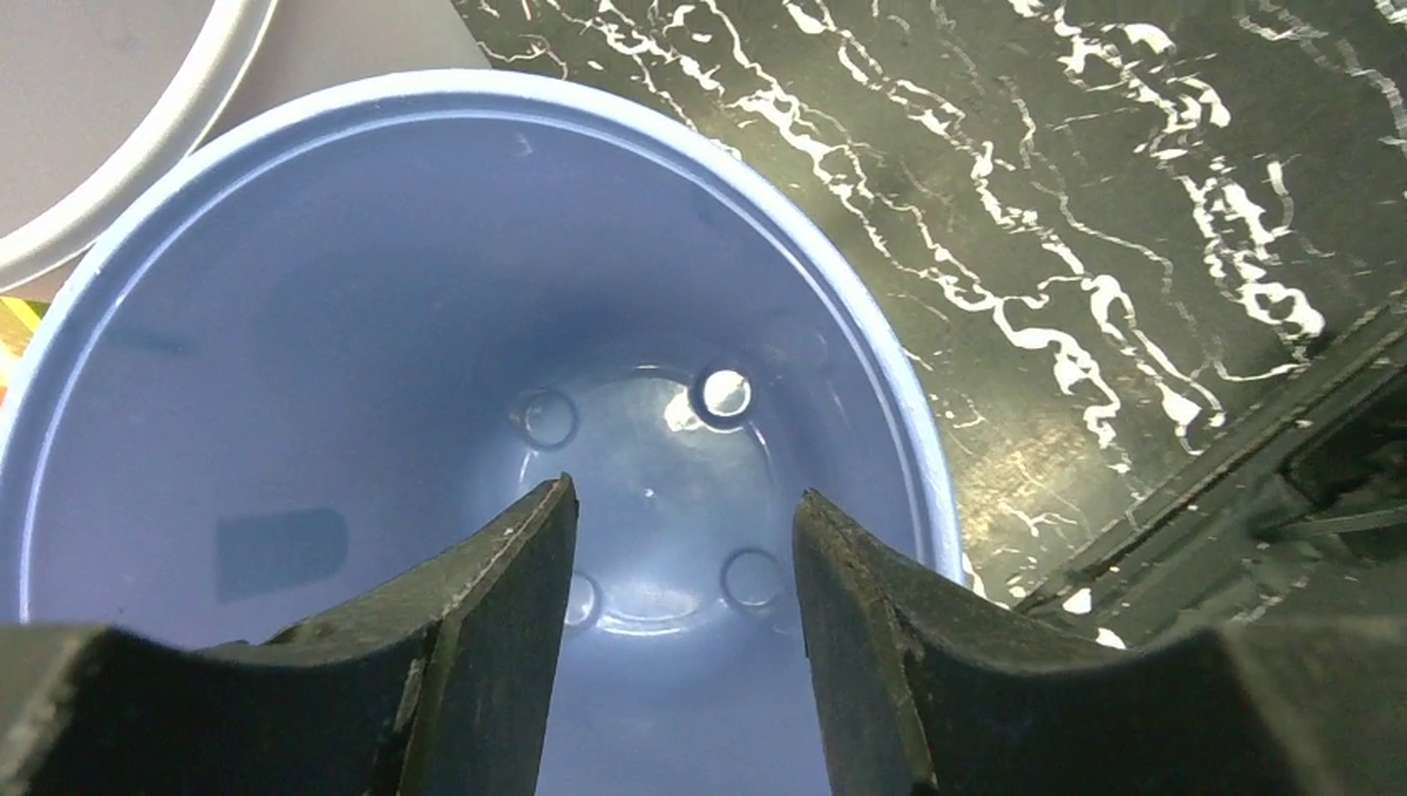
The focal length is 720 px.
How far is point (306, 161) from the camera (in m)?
0.182
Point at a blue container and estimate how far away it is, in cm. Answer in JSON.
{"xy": [462, 289], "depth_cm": 23.6}
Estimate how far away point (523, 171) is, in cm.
19.0
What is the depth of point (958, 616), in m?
0.080
